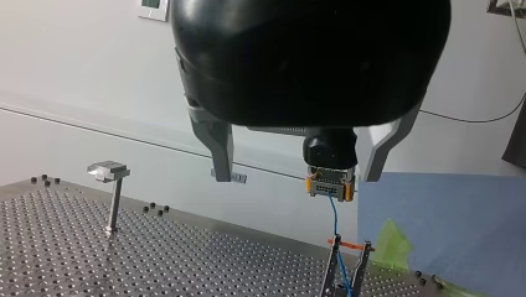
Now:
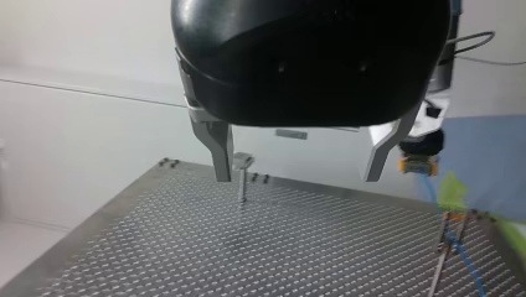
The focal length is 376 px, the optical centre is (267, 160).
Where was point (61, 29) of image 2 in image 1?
[0, 45]
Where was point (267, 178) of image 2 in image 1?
[165, 210]
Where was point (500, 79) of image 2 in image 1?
[460, 139]
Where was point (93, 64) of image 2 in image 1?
[28, 85]
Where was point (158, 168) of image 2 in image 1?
[25, 184]
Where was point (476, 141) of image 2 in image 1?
[431, 199]
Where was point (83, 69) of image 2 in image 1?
[16, 90]
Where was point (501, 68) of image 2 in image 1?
[461, 127]
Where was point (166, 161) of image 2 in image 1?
[44, 178]
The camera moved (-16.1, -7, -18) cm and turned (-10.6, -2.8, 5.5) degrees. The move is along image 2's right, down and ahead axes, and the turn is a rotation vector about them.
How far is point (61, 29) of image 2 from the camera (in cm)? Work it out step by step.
Same point in image 1: (0, 45)
Lens distortion: small
With the camera's turn undone = (0, 45) rotated by (10.6, 2.8, -5.5) degrees = (-4, -4)
Shift in x = -4 − 61 = -65 px
Pixels from centre = -4 − 267 = -271 px
Depth = (focal length × move right − pixels from centre × move ahead) / shift = (376 × (-16.1) − (-271) × (-18)) / (-65) = (-6053.6 − 4878) / (-65) = -10931.6 / (-65) = 168.2 cm
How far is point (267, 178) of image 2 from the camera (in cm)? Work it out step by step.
Same point in image 1: (165, 210)
Lens distortion: small
With the camera's turn undone = (165, 210) rotated by (10.6, 2.8, -5.5) degrees = (187, 149)
Shift in x = 187 − 267 = -80 px
Pixels from centre = 187 − 267 = -80 px
Depth = (focal length × move right − pixels from centre × move ahead) / shift = (376 × (-16.1) − (-80) × (-18)) / (-80) = (-6053.6 − 1440) / (-80) = -7493.6 / (-80) = 93.7 cm
